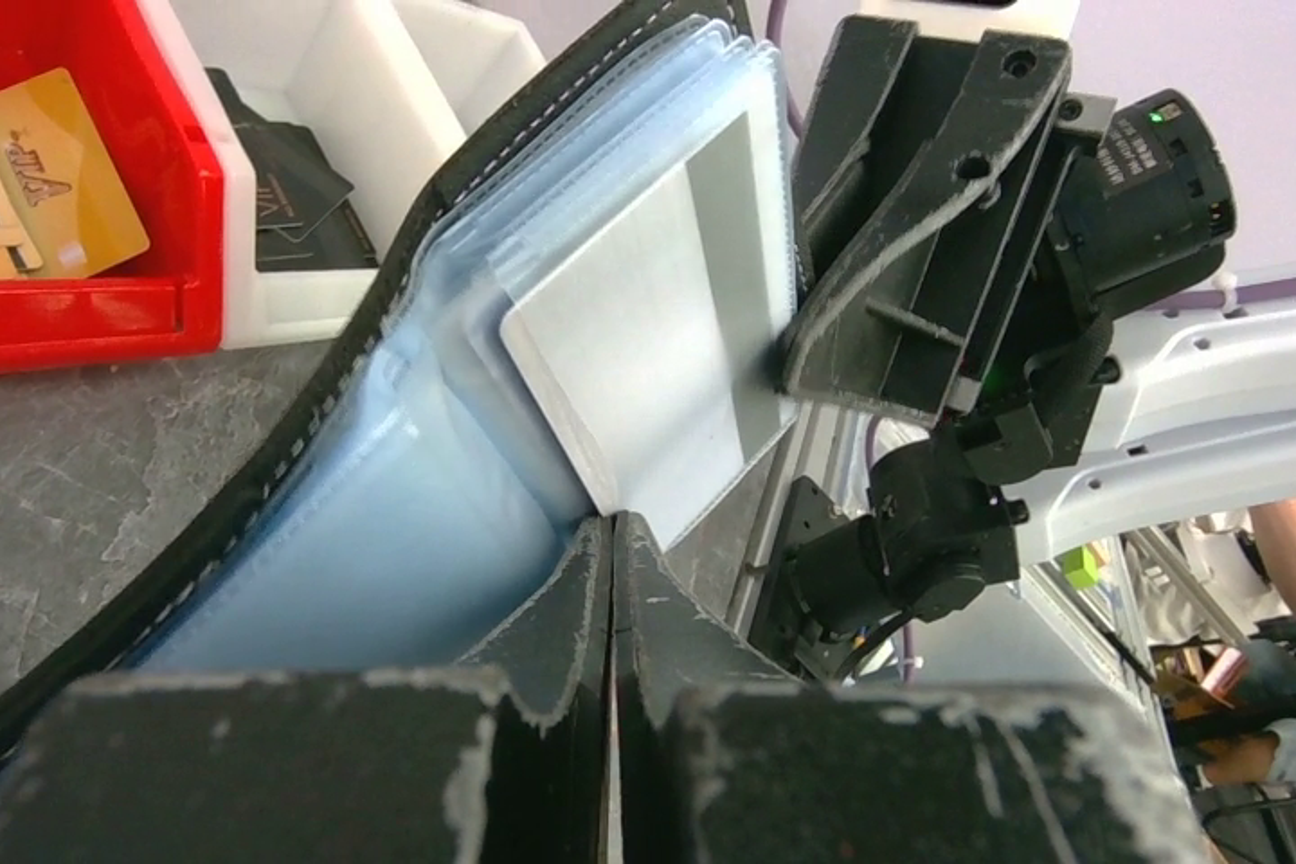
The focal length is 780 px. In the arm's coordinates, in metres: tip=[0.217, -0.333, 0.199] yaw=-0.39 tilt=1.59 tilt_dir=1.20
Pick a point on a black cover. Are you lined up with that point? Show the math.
Black cover: pixel (184, 562)
Where the gripper would land if it went straight down: (278, 779)
Offset right in the picture ≈ -0.066 m
Offset up in the picture ≈ -0.025 m (measured in the arm's xy plane; from this camera angle, the point appears above the landing spot)
Picture right, in the arm's axes = (cos(yaw), sin(yaw)) = (cos(-0.39), sin(-0.39)) = (0.925, -0.380)
Picture up, in the arm's axes = (-sin(yaw), cos(yaw)) = (0.380, 0.925)
Move = offset right × picture right + offset up × picture up = -0.066 × (0.925, -0.380) + (-0.025) × (0.380, 0.925) = (-0.071, 0.002) m
New position = tip + move = (0.217, -0.333) + (-0.071, 0.002) = (0.146, -0.331) m
Distance to move = √((-0.071)² + 0.002²) = 0.071 m
Lined up (within 0.02 m)? 0.071 ≥ 0.02, so no
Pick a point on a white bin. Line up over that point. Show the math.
White bin: pixel (391, 72)
Where the gripper would land if it went straight down: (278, 779)
Offset right in the picture ≈ -0.060 m (measured in the arm's xy plane; from this camera angle, the point appears right of the landing spot)
Offset up in the picture ≈ 0.294 m
Picture right, in the arm's axes = (cos(yaw), sin(yaw)) = (cos(-0.39), sin(-0.39)) = (0.925, -0.380)
Picture up, in the arm's axes = (-sin(yaw), cos(yaw)) = (0.380, 0.925)
Move = offset right × picture right + offset up × picture up = -0.060 × (0.925, -0.380) + 0.294 × (0.380, 0.925) = (0.056, 0.295) m
New position = tip + move = (0.217, -0.333) + (0.056, 0.295) = (0.273, -0.038) m
Distance to move = √(0.056² + 0.295²) = 0.300 m
Already lined up (within 0.02 m)? 0.300 ≥ 0.02, so no
